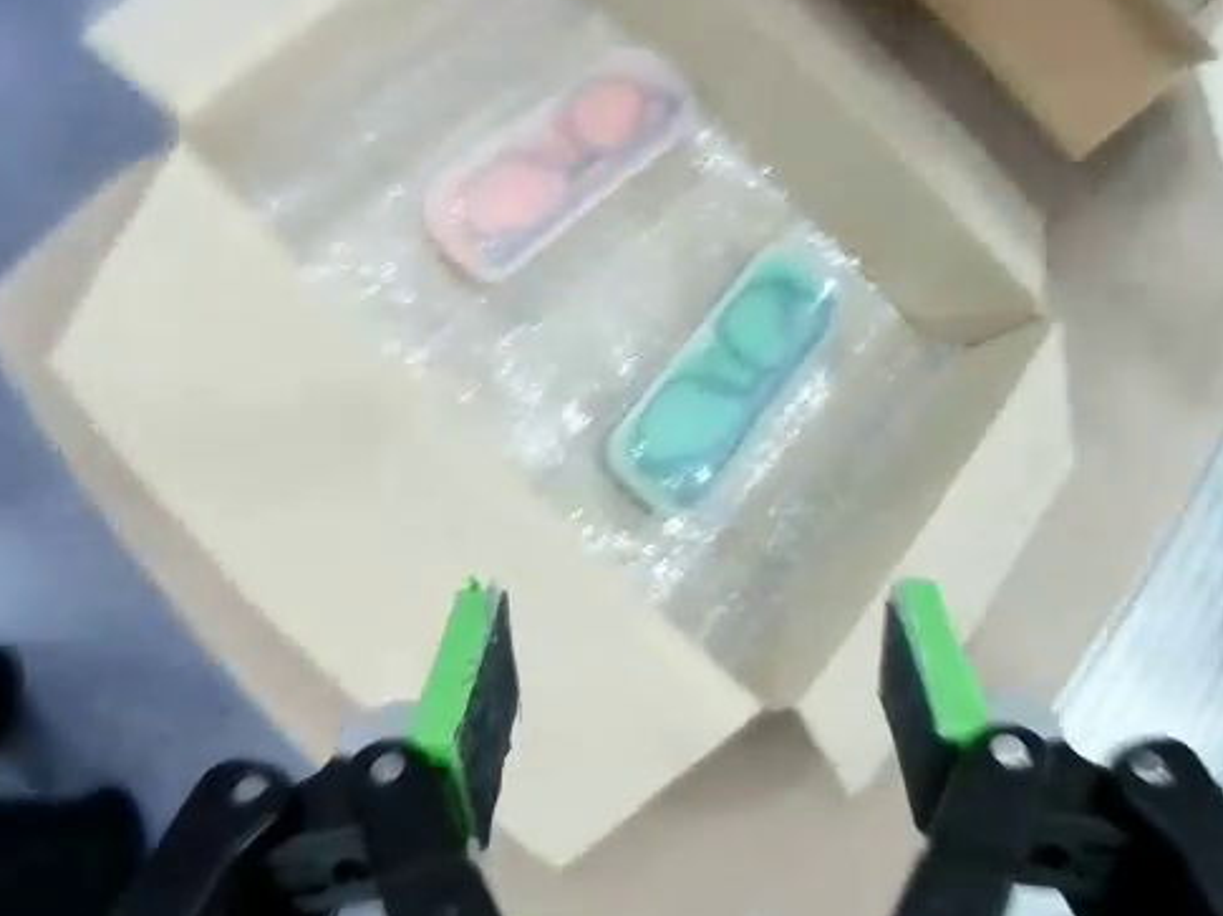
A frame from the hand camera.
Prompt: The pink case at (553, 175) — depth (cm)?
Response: 48.9 cm

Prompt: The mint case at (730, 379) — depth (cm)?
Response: 47.4 cm

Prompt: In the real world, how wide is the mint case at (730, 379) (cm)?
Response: 5.5 cm

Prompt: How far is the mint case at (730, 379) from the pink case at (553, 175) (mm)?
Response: 147 mm

